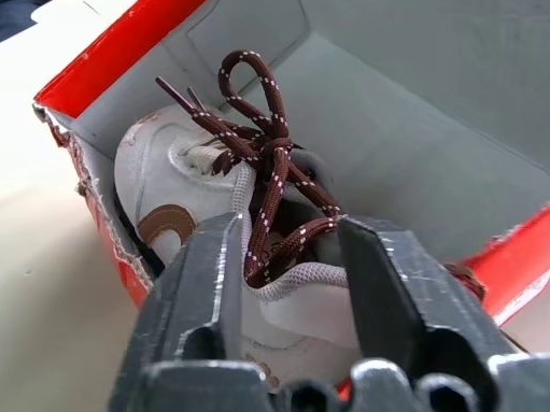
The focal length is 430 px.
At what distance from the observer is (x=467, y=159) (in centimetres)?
20.6

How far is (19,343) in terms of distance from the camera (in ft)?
0.73

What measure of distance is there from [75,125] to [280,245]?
0.14 m

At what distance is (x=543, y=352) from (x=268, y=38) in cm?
21.3

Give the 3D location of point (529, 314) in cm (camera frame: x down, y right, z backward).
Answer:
(4.6, 10.8, -18.3)

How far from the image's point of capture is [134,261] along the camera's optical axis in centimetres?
14.0

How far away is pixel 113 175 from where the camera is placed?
0.20m

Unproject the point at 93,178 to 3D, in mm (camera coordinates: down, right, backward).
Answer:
(-12, -76, -175)

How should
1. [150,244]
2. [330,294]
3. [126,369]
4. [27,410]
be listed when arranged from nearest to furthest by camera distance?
[126,369], [330,294], [150,244], [27,410]

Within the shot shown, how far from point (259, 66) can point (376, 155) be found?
97 mm

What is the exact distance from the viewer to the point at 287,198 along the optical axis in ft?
0.44

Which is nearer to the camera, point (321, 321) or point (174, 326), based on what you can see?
point (174, 326)

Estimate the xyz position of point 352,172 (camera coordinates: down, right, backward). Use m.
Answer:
(-0.018, 0.041, -0.226)

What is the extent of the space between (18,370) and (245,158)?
0.17m

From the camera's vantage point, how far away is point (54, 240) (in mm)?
264

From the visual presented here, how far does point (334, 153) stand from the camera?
9.22 inches

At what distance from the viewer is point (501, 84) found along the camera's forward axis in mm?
180

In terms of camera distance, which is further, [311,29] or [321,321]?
[311,29]

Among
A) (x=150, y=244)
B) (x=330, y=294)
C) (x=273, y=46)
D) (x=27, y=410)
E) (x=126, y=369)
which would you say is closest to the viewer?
(x=126, y=369)

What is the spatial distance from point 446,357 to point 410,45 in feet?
0.60

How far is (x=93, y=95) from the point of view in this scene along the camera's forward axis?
0.671 feet

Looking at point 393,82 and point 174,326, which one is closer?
point 174,326

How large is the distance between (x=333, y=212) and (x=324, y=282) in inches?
0.90
